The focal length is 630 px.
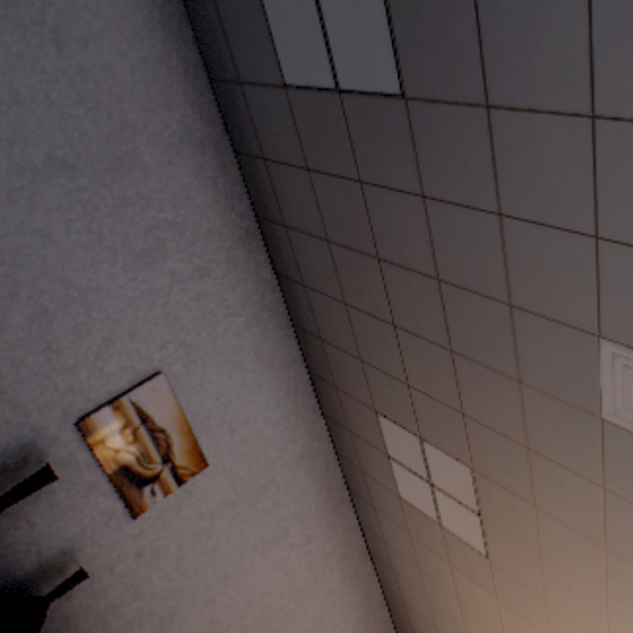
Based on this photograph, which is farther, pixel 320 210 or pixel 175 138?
pixel 175 138

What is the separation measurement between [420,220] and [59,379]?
2.59 metres

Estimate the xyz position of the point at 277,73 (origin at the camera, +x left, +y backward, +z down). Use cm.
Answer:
(19, -363, -140)

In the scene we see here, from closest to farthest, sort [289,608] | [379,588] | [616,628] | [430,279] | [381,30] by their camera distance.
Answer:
[381,30]
[430,279]
[616,628]
[289,608]
[379,588]

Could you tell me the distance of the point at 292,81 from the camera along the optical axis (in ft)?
11.6

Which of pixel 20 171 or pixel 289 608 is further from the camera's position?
pixel 289 608

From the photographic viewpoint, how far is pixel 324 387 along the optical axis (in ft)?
18.1

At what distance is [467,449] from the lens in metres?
4.09

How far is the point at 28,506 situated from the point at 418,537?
3024 millimetres

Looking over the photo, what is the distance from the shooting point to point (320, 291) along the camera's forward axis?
4616 mm

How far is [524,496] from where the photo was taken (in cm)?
382

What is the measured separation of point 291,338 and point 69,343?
66.9 inches

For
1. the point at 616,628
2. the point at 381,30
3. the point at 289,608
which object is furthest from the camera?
the point at 289,608

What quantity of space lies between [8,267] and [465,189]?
2723mm

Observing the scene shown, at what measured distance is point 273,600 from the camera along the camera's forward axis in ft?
20.4

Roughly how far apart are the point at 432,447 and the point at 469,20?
3.01m

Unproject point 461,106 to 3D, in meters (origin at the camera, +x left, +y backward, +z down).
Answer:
(-0.64, -2.61, -0.92)

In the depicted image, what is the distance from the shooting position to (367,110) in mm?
3143

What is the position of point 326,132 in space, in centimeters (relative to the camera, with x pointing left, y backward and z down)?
(-8, -353, -105)

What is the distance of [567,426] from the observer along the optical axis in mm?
3132

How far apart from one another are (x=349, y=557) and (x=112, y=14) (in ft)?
17.7

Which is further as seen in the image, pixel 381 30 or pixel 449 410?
pixel 449 410

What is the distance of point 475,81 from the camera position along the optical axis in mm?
2479
